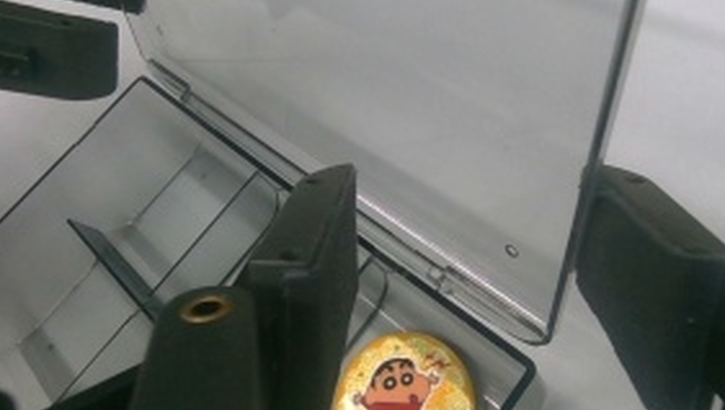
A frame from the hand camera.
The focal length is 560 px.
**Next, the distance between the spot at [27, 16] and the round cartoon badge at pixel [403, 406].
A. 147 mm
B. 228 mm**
A.

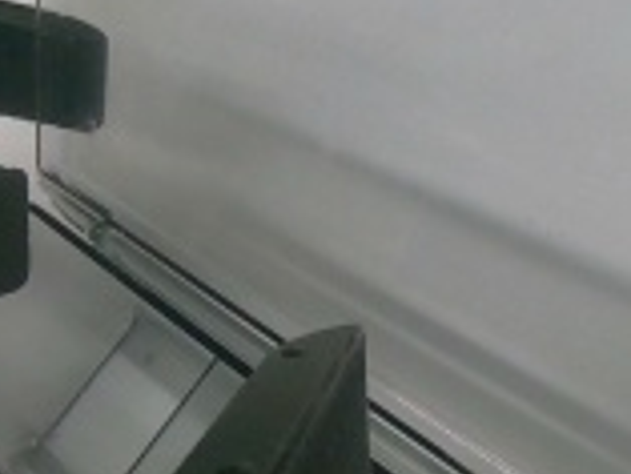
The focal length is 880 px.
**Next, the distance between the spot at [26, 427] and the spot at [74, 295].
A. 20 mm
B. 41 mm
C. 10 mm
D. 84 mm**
B.

